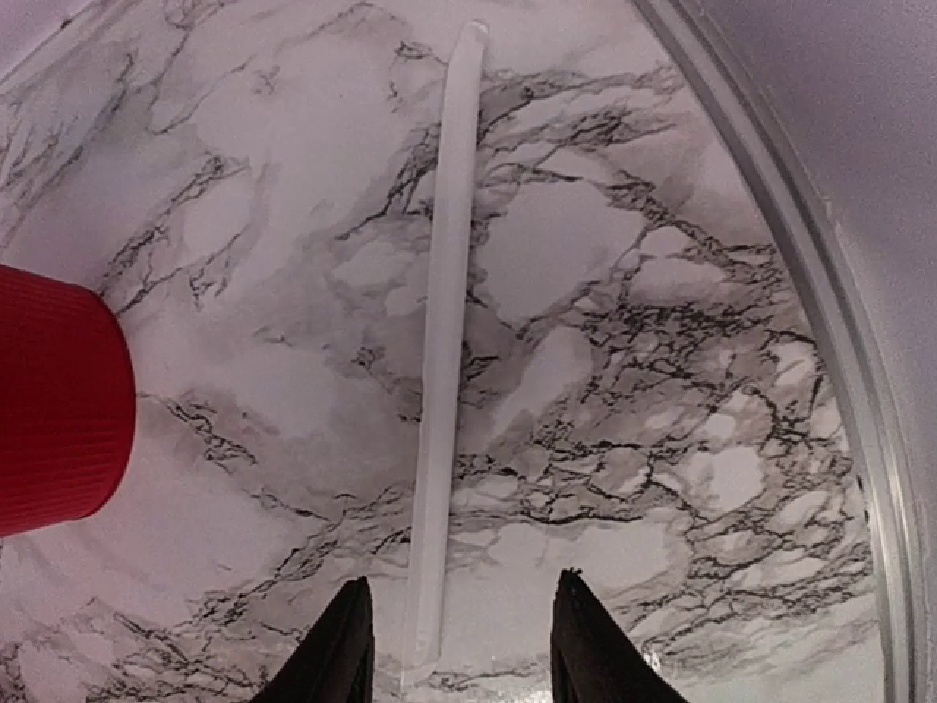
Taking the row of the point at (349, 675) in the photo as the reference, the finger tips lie above it.
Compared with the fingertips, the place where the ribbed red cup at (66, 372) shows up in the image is higher.
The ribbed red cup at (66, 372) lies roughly 15 cm from the fingertips.
